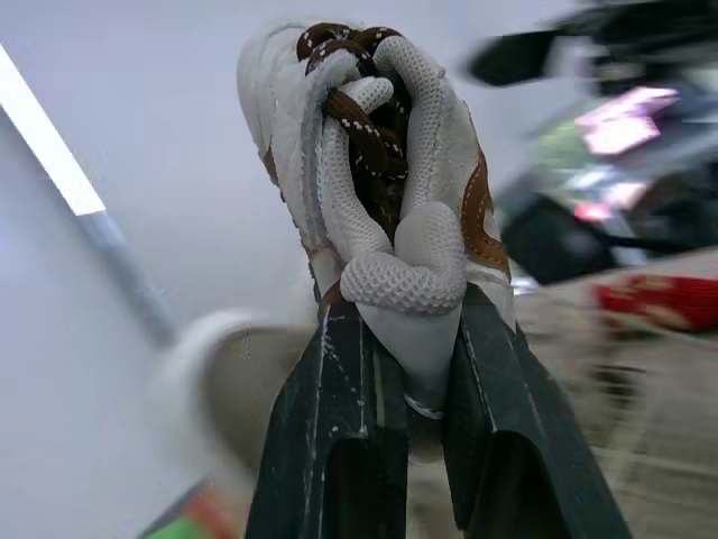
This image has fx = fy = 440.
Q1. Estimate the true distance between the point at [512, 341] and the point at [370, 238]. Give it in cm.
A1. 2.8cm.

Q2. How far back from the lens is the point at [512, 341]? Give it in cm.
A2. 6.5cm.

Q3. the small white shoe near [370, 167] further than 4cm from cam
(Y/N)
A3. Y.

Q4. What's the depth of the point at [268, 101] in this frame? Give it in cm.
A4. 9.7cm.

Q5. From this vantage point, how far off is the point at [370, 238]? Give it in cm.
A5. 7.5cm.

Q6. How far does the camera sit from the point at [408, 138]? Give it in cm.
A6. 8.4cm.

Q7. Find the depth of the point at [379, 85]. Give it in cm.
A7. 8.2cm.

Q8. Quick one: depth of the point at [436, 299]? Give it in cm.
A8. 6.4cm.

